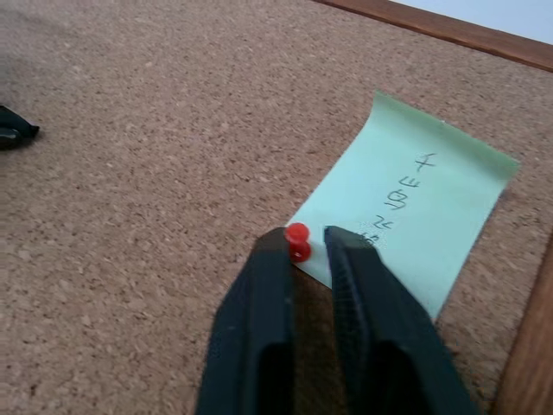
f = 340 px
spatial distance the green note at (412, 231) to the spot at (524, 54) (inches): 5
the spot at (181, 255) z-depth (inches): 4
est. distance the spot at (251, 117) to the spot at (547, 91) (inches): 5
the green note at (412, 231) depth estimate (inches): 4
camera-to-red pushpin at (297, 241) distance (inches): 4
which nearer the spot at (458, 320) or the spot at (547, 91): spot at (458, 320)
